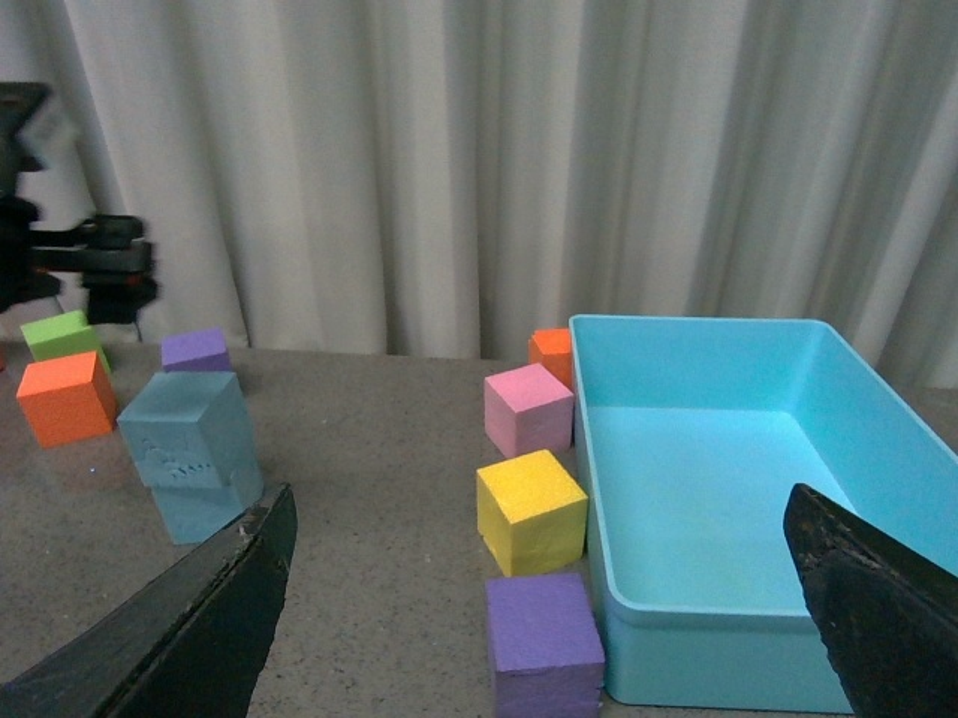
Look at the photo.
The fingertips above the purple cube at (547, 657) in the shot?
Yes.

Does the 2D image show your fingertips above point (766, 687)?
Yes.

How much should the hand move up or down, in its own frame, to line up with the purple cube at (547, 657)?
0.219 m down.

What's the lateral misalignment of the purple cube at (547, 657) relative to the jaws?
0.027 m right.

